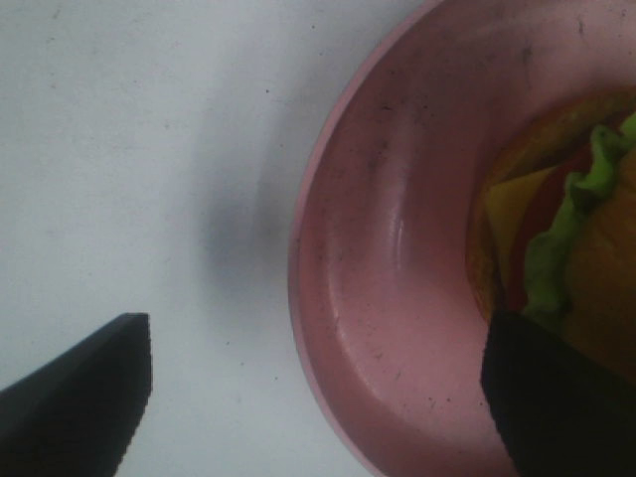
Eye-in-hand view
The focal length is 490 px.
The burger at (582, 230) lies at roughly one hundred twenty-one millimetres from the camera.
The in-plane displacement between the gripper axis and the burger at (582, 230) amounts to sixty-four millimetres right and twenty-six millimetres up.
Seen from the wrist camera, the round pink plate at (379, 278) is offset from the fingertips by twenty-four millimetres right.
